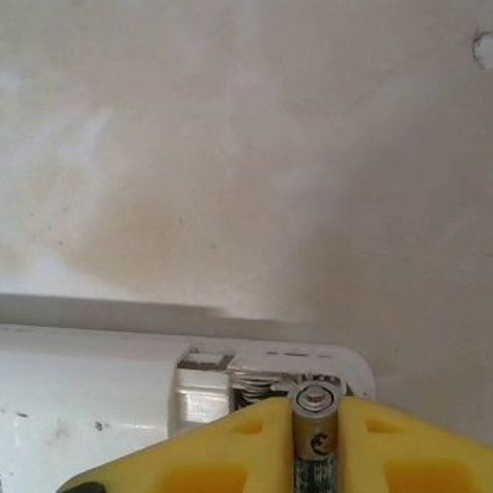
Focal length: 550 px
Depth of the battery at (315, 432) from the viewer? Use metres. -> 0.087
